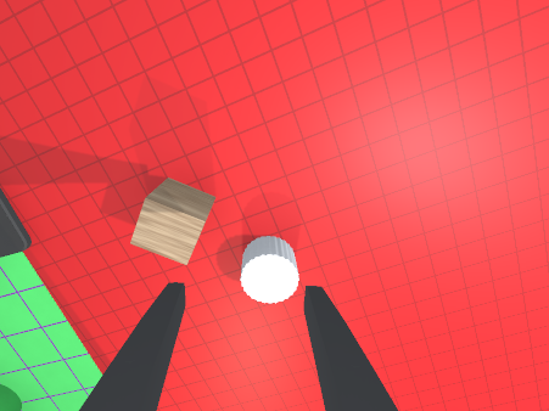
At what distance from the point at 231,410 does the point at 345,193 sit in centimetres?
29.5

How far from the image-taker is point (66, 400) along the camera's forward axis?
0.33 m

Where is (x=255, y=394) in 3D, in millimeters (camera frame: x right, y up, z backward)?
(-28, -214, -335)

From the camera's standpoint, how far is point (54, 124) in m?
0.20

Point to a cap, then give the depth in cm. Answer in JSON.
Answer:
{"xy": [269, 270], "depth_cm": 23.2}

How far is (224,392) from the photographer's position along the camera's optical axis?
332 millimetres

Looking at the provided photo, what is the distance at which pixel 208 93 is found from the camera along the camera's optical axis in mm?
200

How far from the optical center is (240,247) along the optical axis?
257 millimetres

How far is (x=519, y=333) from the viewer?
12.35 inches

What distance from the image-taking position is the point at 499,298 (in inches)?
11.61

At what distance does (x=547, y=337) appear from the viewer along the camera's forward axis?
0.32m

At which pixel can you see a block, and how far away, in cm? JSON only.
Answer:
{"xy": [172, 220], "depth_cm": 18.9}

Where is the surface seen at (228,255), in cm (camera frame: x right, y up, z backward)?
(-4.8, -4.6, -26.0)

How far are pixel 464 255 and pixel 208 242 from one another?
0.24 metres
